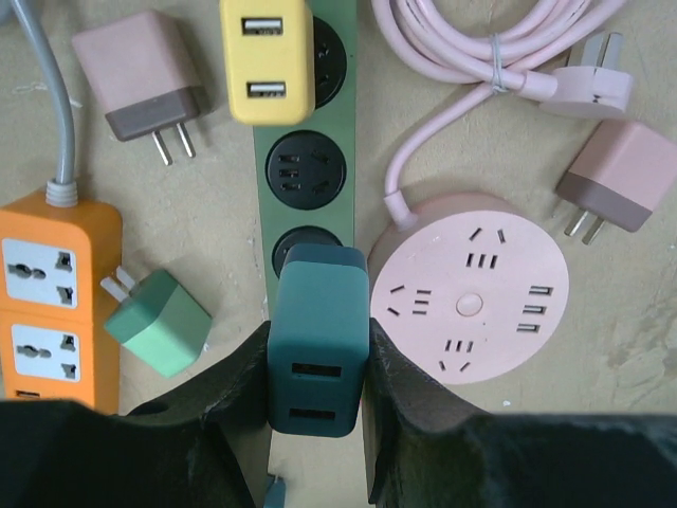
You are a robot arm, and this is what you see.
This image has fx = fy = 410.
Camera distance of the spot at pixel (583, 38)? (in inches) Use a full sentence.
The range from the camera to the spot at pixel (583, 38) is 7.2 inches.
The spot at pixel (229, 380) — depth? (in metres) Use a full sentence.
The spot at pixel (229, 380) lies at roughly 0.087 metres from the camera.
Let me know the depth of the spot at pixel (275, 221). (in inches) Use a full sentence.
The estimated depth of the spot at pixel (275, 221) from the camera is 7.8 inches.
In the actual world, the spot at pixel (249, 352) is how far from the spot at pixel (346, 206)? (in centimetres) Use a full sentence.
The real-world distance between the spot at pixel (249, 352) and the spot at pixel (346, 206) is approximately 10.6 centimetres.
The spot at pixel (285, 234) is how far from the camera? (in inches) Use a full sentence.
The camera is separated from the spot at pixel (285, 234) by 7.9 inches.
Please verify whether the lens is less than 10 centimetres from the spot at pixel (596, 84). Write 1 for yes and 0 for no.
0
